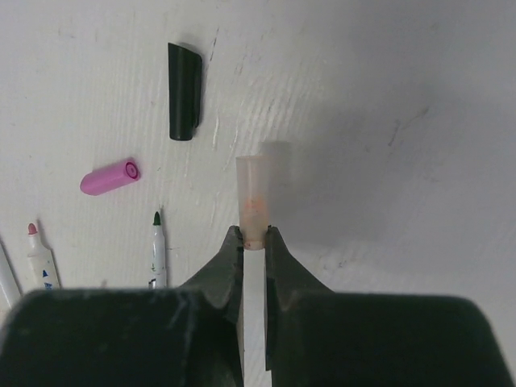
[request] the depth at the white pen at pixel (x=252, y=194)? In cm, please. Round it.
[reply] approximately 14 centimetres
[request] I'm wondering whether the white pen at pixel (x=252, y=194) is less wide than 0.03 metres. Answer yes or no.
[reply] yes
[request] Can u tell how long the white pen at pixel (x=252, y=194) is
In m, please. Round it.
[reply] approximately 0.04 metres
